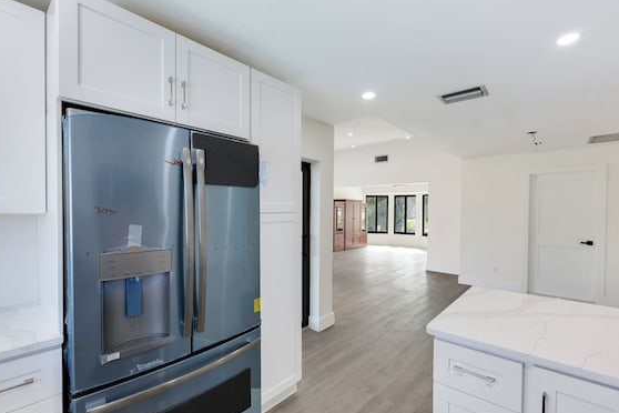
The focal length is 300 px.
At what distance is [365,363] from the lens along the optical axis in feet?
9.21

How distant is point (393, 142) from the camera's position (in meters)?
7.38

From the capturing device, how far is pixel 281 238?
2.15 m

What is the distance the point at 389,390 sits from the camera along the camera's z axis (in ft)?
7.81

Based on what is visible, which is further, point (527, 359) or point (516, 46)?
point (516, 46)

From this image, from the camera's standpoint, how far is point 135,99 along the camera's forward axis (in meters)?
1.42

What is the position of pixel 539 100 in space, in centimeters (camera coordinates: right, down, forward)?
(211, -97, 278)

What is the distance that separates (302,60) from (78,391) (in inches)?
83.8

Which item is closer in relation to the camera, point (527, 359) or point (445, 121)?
point (527, 359)

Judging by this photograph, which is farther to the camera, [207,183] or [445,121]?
[445,121]

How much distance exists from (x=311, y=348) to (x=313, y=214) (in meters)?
1.46

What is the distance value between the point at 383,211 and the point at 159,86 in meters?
11.5

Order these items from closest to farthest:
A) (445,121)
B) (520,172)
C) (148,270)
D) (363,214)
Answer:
(148,270)
(445,121)
(520,172)
(363,214)

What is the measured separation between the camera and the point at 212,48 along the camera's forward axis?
1.95m

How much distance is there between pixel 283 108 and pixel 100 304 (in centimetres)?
161

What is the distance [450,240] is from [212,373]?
19.9ft

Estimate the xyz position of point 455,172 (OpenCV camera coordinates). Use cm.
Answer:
(309, -71, 639)

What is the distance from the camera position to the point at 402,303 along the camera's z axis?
15.1 feet

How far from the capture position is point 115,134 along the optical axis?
4.14 feet

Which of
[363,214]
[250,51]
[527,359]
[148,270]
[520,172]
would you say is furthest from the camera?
[363,214]

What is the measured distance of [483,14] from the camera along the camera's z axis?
5.14ft

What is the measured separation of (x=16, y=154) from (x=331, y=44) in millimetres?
1728

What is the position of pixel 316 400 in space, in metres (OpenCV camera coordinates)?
(0.05, 1.47, 2.24)
